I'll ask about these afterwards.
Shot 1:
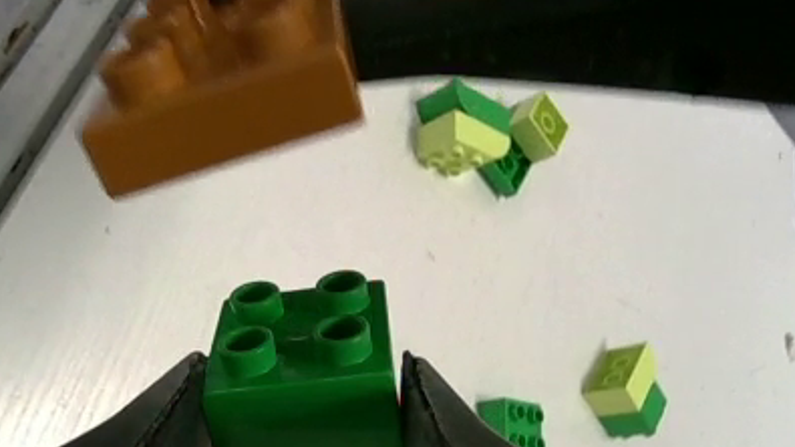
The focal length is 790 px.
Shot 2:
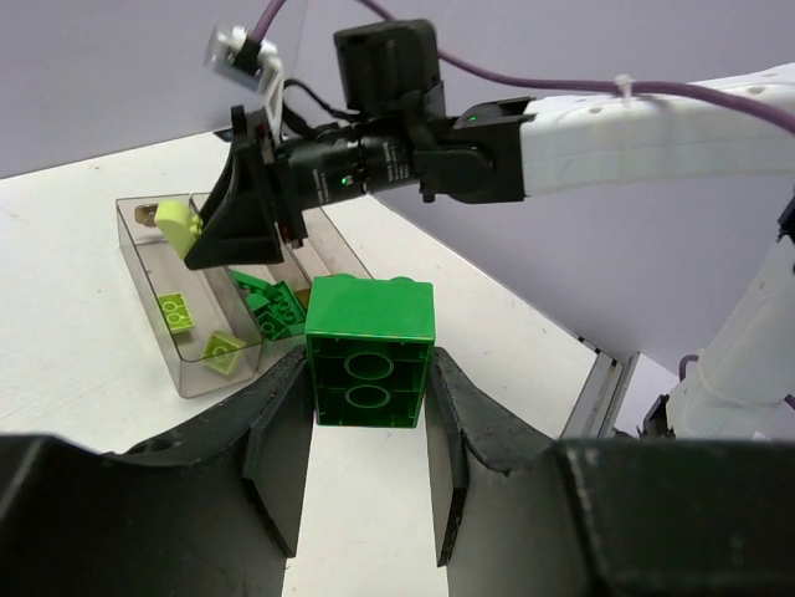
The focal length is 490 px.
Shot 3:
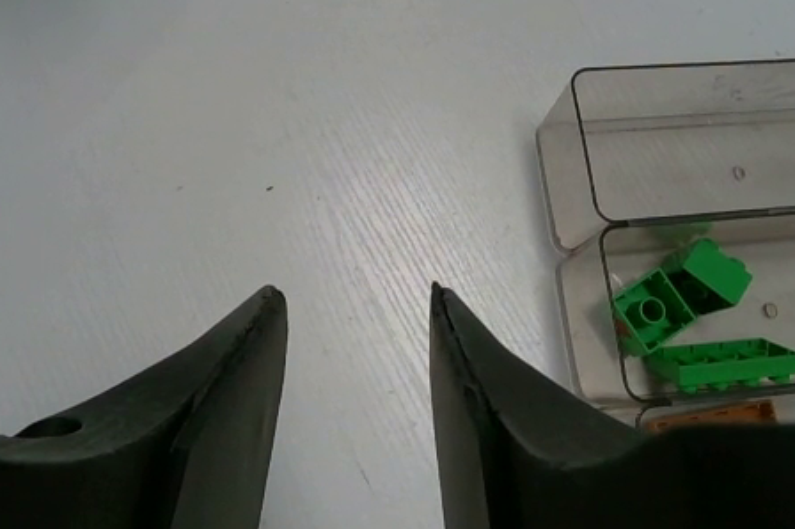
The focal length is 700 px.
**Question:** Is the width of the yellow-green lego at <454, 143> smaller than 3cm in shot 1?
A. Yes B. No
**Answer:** B

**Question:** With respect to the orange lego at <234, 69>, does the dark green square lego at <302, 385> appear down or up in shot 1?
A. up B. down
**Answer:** B

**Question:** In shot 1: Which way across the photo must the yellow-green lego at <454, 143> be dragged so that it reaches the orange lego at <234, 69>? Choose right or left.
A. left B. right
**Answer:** A

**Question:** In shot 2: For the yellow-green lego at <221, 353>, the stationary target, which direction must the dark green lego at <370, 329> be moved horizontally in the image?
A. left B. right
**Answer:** A

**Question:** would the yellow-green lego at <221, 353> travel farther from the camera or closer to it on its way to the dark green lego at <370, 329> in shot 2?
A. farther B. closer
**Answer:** B

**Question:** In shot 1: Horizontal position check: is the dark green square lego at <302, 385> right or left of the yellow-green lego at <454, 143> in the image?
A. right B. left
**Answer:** B

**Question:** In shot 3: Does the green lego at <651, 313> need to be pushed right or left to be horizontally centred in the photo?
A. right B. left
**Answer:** B

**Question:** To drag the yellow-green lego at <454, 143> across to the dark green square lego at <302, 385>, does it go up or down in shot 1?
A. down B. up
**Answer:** A

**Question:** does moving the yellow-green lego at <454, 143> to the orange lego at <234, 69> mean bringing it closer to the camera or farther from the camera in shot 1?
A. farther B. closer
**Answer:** B

